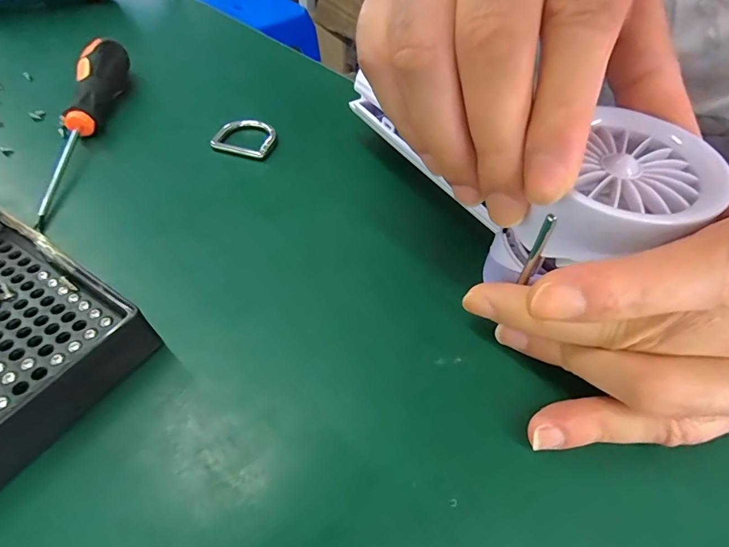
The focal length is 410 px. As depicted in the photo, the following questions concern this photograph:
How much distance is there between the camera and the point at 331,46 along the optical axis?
1416 millimetres

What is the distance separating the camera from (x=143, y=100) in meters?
0.275

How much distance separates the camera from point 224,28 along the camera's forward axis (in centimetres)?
34.9

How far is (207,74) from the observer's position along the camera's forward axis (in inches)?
12.12

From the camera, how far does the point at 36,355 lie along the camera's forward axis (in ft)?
0.466

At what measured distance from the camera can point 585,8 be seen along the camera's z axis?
0.343 feet

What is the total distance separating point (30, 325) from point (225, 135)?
0.463 feet

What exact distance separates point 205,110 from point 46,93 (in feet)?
0.346

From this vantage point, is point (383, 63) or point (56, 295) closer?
point (383, 63)

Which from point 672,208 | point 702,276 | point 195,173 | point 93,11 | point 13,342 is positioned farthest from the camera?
point 93,11

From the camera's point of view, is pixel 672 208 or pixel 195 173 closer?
pixel 672 208

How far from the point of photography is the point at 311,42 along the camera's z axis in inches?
42.22

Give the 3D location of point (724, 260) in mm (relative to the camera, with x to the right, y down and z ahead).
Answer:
(87, -3, 96)

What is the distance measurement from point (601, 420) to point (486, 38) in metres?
0.122

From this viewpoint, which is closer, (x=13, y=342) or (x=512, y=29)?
(x=512, y=29)

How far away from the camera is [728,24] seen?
0.562ft

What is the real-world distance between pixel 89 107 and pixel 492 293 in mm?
238

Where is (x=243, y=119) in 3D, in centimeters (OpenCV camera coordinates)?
(-7.1, -9.2, 24.9)

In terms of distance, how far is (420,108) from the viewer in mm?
127

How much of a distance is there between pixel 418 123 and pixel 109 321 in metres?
0.128

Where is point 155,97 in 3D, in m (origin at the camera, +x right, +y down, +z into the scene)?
(-0.137, -0.117, 0.280)

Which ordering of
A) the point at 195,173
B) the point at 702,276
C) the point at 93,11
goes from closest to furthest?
1. the point at 702,276
2. the point at 195,173
3. the point at 93,11
